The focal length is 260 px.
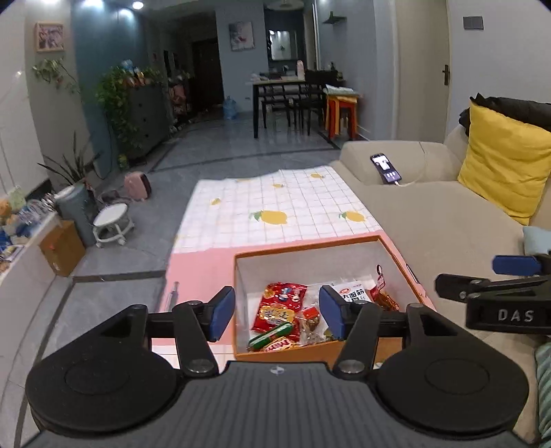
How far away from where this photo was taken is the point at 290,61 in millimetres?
4259

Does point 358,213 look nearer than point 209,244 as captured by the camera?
No

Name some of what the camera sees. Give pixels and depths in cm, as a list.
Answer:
- red packet (280, 305): 47.3 cm

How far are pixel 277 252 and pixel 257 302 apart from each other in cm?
12.0

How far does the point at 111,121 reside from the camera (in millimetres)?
2240

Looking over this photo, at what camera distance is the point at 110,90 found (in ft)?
6.567

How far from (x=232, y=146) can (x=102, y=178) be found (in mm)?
1557

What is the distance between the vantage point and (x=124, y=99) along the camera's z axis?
2168 mm

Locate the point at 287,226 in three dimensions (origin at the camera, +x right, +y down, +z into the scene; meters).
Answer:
(0.028, -0.014, 0.737)

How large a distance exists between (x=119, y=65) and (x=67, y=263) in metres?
2.517

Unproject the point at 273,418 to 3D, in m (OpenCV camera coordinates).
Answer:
(-0.001, 0.039, 0.044)

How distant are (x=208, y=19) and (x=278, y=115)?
2943 mm

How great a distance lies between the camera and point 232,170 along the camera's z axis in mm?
2256

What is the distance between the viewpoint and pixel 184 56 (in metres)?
4.553

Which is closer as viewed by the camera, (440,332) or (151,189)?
(440,332)

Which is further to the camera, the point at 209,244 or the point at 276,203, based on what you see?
the point at 276,203

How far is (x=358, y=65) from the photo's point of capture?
2.321 metres

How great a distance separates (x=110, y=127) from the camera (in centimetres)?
227.8
